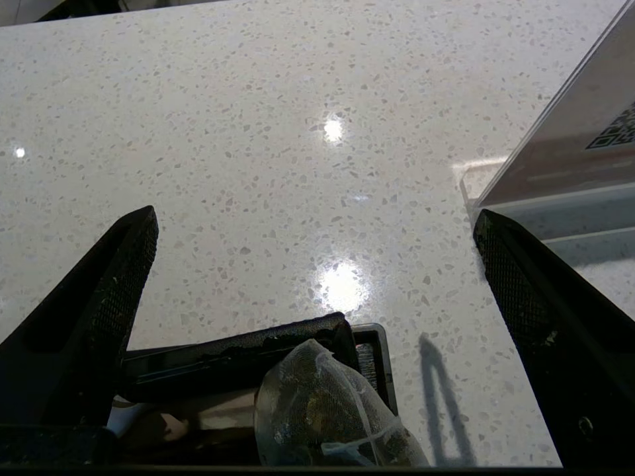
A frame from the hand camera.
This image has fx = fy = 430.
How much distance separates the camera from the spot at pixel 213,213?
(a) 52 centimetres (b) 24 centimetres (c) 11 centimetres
b

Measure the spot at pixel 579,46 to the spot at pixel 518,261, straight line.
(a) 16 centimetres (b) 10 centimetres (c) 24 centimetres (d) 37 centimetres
c

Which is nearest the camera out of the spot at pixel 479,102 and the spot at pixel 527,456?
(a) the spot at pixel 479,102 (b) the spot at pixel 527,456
b

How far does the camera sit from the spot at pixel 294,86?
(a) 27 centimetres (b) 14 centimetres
a

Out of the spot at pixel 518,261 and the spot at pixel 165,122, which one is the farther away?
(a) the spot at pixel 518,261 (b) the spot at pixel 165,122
b

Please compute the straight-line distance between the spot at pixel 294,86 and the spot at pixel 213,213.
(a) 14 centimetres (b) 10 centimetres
b

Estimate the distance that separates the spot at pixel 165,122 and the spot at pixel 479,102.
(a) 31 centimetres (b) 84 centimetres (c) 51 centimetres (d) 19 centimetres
d

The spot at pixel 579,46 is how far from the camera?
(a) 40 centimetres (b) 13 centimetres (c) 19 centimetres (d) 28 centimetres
d

